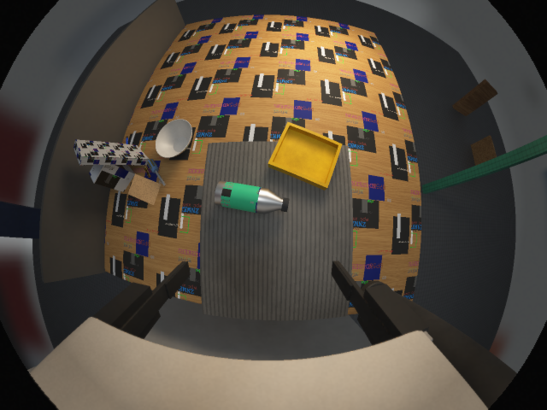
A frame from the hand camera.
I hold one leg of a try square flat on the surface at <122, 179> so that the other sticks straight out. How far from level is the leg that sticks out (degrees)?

0

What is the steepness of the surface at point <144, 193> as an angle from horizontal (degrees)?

16

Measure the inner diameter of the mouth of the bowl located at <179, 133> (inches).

4.4

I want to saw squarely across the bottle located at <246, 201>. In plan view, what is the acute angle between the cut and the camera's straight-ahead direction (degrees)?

10

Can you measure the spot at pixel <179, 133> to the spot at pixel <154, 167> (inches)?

4.6

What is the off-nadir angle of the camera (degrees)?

8

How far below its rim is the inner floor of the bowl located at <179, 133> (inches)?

1.7

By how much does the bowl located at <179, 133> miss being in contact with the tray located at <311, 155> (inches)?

8.0

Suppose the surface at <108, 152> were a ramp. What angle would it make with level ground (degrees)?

70

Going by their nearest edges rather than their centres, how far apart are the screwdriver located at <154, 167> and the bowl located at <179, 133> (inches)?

1.7

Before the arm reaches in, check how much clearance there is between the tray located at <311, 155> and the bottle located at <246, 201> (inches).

2.2

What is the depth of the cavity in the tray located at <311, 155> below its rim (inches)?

0.7

